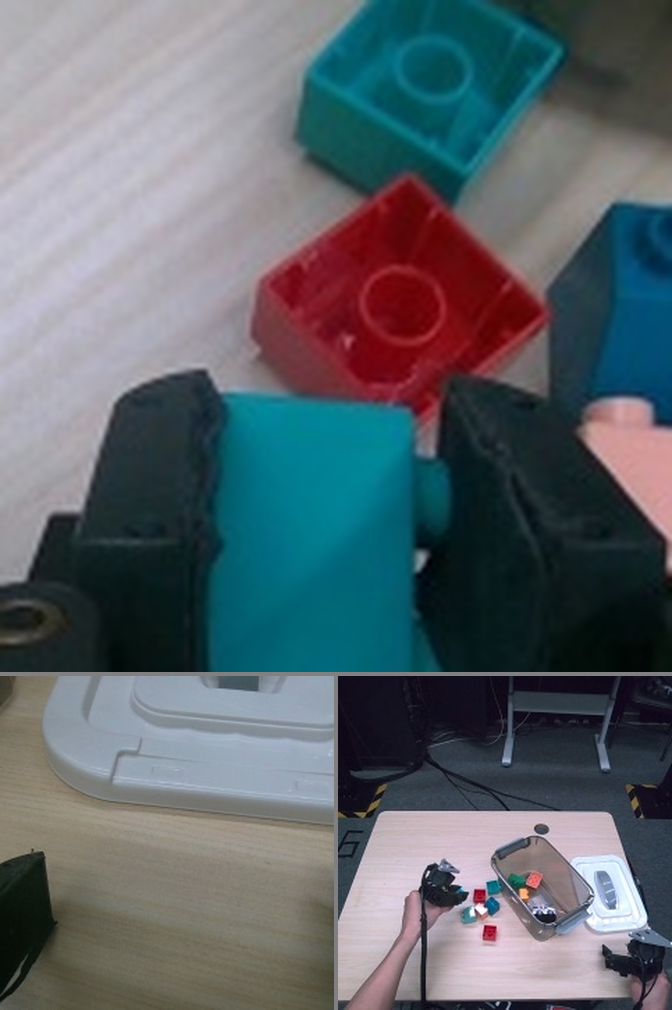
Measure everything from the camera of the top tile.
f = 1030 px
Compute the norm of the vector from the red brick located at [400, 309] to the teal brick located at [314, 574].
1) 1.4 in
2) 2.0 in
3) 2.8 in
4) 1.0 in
3
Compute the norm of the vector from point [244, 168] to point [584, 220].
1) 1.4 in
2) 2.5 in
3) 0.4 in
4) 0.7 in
2
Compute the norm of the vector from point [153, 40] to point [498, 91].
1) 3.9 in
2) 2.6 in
2
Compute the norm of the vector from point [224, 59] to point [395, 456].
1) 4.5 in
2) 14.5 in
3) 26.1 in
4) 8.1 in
1
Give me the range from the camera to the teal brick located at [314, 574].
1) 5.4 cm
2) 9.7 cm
2
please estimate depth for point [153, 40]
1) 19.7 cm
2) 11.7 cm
1
